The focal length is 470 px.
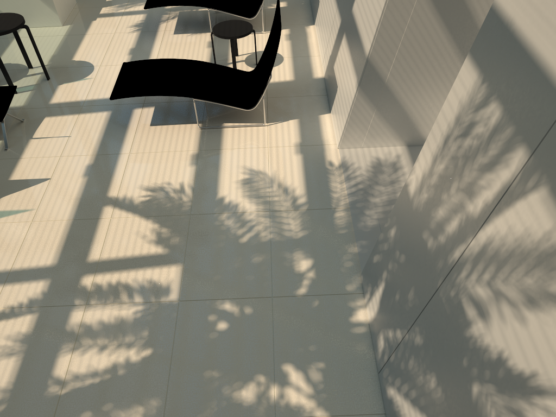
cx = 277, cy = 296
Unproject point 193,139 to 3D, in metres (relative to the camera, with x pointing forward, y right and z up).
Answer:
(5.74, -1.02, 1.91)

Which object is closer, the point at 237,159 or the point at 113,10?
the point at 237,159

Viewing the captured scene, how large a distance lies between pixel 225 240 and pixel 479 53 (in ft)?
8.83

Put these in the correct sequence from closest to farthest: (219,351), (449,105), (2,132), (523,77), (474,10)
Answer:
(523,77)
(449,105)
(219,351)
(474,10)
(2,132)

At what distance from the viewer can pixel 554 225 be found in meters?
1.95

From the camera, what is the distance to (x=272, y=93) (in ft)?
20.9

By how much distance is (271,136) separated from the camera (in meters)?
5.73

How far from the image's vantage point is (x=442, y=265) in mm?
2831

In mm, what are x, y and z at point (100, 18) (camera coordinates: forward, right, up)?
(8121, -3050, 4767)

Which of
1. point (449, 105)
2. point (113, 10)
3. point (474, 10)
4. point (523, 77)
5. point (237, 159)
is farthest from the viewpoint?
point (113, 10)

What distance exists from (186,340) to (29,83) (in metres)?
5.24

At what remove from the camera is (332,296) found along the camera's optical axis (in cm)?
415

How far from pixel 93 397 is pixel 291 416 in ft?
4.96

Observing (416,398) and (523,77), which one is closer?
(523,77)

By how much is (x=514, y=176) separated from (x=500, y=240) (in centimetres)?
30

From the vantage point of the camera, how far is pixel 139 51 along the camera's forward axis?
728cm

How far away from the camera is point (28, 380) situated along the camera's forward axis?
12.2ft

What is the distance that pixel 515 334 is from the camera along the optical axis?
2123 millimetres

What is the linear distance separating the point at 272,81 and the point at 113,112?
2190 millimetres

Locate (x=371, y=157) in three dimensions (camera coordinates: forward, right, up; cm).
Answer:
(540, 106, 159)

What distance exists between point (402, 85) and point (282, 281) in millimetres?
2506

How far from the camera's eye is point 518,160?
2.22 m

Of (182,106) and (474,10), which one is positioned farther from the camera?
(182,106)
